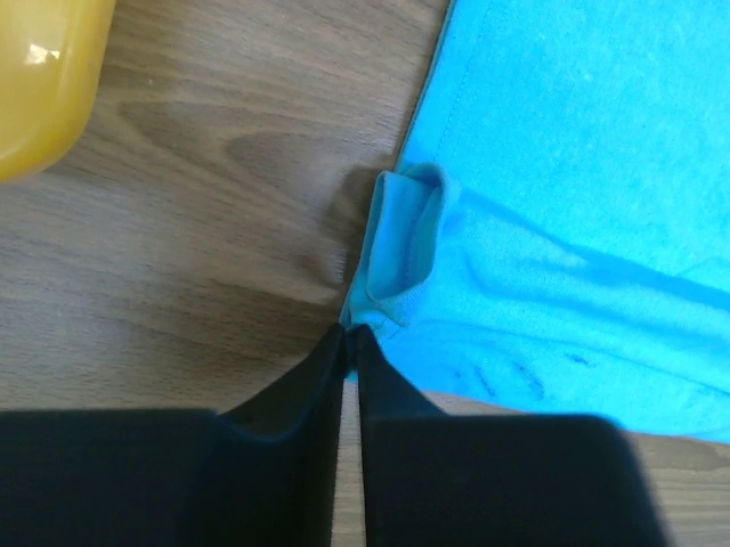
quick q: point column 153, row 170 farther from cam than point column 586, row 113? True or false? false
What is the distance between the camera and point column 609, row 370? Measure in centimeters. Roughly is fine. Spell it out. nineteen centimetres
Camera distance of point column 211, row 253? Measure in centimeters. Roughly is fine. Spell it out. thirteen centimetres
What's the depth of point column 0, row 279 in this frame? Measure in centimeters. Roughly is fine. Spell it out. twelve centimetres
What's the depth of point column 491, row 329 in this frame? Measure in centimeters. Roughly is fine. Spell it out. seventeen centimetres
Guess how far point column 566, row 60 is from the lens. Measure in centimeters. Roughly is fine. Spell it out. fifteen centimetres
